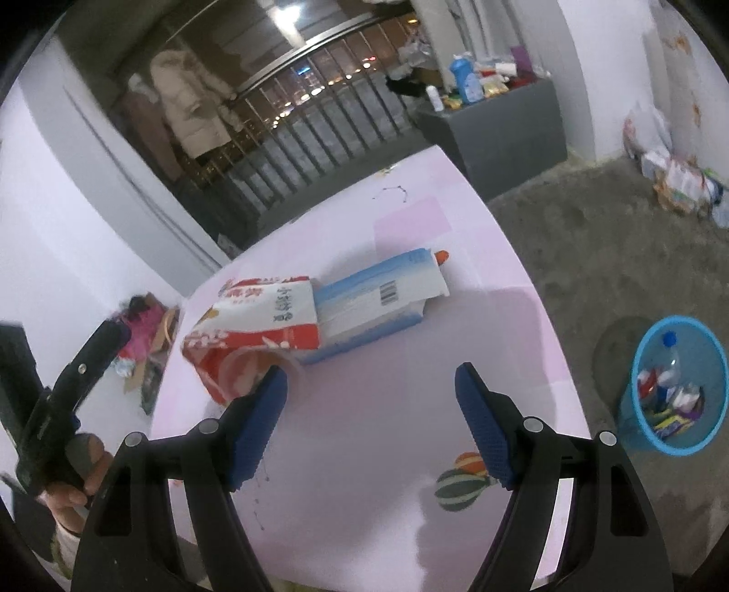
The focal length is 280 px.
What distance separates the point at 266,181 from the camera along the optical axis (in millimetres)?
2147

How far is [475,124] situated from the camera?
2.554ft

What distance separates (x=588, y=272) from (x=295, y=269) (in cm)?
75.9

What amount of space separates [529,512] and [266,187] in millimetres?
2590

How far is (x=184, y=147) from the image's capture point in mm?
1296

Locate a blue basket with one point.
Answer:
(638, 391)

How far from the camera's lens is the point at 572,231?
2.351ft

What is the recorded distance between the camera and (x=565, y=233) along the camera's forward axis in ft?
2.388

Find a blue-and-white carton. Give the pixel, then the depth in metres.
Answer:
(377,300), 0.246 metres

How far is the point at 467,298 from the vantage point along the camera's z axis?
0.237m

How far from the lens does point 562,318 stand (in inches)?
23.51

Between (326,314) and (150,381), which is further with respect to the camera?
(150,381)

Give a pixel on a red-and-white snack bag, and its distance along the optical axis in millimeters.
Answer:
(259, 318), 236 millimeters

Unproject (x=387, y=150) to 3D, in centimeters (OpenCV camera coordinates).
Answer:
(11.0, -113.0, 188.9)

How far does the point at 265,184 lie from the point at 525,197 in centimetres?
207.9

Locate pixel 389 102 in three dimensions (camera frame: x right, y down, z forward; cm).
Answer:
(13.0, -156.4, 180.5)

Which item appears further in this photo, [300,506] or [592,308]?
[592,308]

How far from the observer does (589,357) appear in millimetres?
504

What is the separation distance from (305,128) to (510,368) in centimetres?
233.0

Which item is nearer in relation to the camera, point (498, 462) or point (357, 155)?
point (498, 462)
